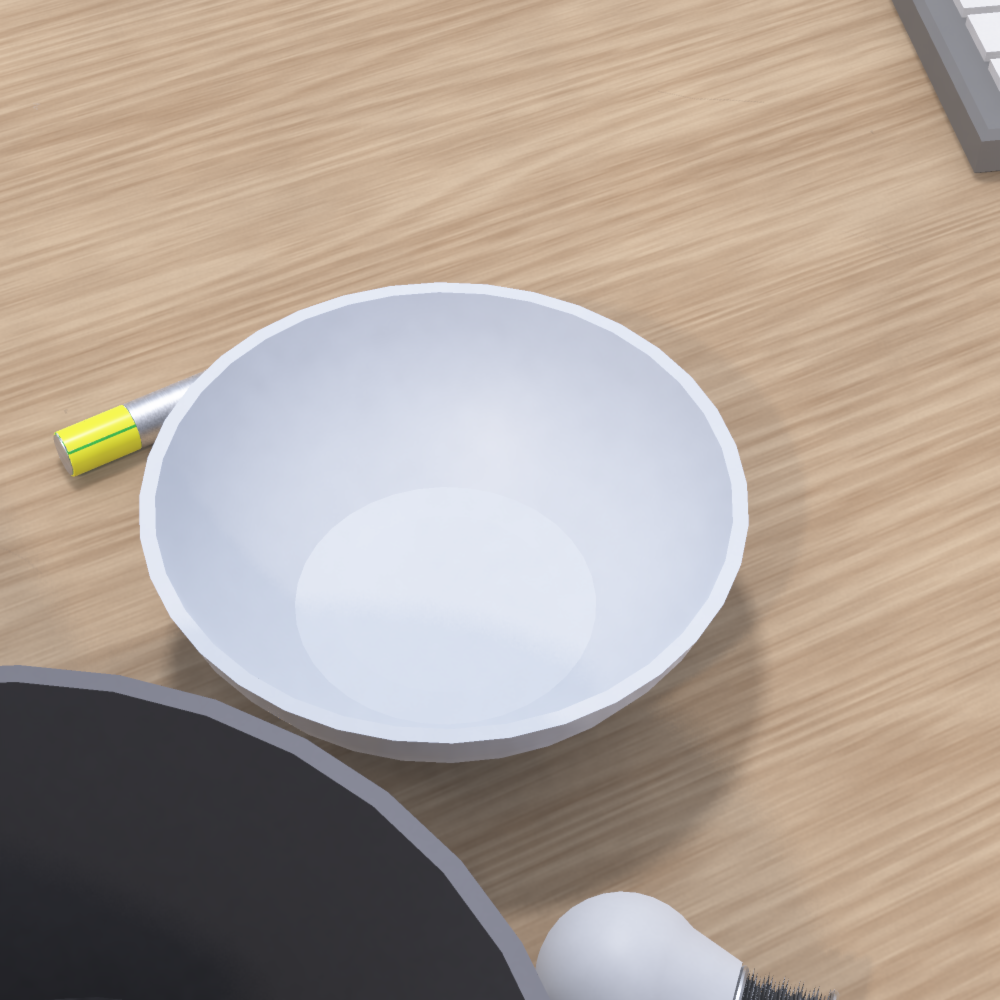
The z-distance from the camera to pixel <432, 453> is 0.442 m.
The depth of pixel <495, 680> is 0.408 m.
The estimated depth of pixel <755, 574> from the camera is 0.432 m.
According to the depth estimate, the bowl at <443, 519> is 0.436 m from the camera.
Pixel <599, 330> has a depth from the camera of 0.426 m.
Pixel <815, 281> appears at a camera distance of 0.492 m.
